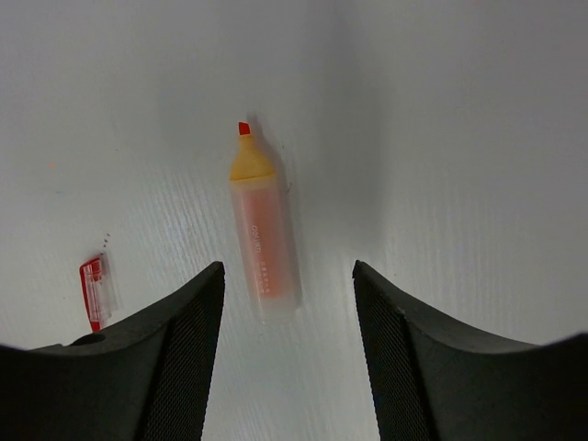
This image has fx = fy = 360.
1. Please determine how far apart the small red cap at pixel [95, 292] and the uncapped orange highlighter at pixel [265, 243] are.
4.0 inches
2. Compute the real length of the uncapped orange highlighter at pixel [265, 243].
4.2 inches
3. Does the width of the uncapped orange highlighter at pixel [265, 243] exceed 0.46 inches? True or false?
true
4. Say the depth of the small red cap at pixel [95, 292].
7.9 inches
5. Compute the depth of the uncapped orange highlighter at pixel [265, 243] in camera coordinates.
7.4 inches
